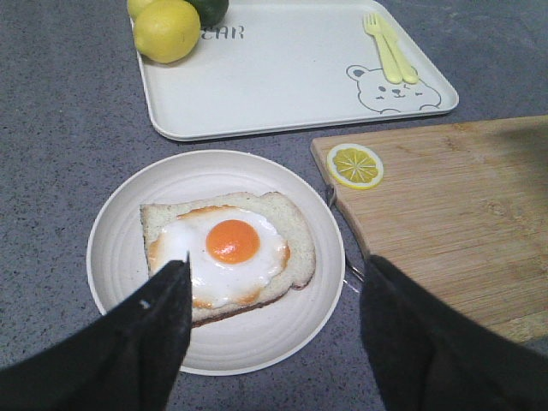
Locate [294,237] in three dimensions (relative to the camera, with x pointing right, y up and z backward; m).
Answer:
(0.017, -0.043, -0.351)

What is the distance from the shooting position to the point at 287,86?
1.681 feet

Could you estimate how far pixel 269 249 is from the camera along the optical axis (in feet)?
1.11

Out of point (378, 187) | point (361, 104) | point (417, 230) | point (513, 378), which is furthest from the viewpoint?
point (361, 104)

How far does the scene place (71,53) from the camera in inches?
19.08

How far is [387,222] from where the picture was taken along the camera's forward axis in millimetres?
385

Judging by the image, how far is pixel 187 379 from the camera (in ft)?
0.95

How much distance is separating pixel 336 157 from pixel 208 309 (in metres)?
0.20

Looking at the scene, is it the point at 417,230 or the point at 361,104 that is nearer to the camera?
the point at 417,230

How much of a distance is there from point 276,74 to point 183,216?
258 mm

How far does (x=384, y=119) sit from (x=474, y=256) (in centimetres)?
19.2

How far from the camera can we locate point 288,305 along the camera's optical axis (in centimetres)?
33.2

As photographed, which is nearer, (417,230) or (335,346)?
(335,346)

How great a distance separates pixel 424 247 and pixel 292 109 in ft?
0.70

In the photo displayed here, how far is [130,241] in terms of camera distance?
340mm

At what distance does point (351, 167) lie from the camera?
1.368 ft

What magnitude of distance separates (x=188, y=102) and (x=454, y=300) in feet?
1.07

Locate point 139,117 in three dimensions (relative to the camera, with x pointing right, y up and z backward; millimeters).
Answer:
(-140, 71, -437)

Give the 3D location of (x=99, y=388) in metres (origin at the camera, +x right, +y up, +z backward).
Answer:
(-0.028, -0.032, -0.067)

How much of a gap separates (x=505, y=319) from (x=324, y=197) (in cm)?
18.2

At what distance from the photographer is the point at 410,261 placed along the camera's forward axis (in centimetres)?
36.2

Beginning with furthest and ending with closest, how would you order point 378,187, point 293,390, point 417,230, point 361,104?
1. point 361,104
2. point 378,187
3. point 417,230
4. point 293,390

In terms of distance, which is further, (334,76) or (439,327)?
(334,76)
